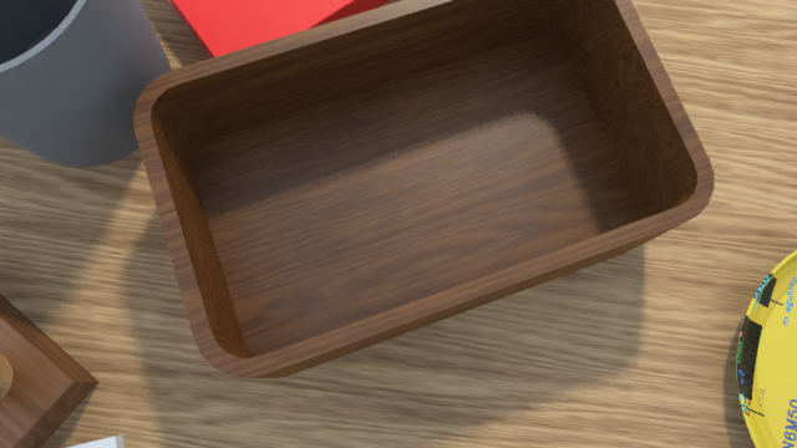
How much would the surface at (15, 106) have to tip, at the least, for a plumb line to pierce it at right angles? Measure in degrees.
87 degrees
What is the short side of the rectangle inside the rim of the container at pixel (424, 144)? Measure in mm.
107 mm
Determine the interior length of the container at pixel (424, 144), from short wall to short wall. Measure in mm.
187 mm
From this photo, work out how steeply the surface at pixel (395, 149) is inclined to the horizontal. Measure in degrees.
0 degrees
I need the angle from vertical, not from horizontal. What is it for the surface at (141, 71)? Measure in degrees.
4 degrees
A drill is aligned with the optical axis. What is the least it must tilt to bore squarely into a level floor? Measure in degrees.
14 degrees
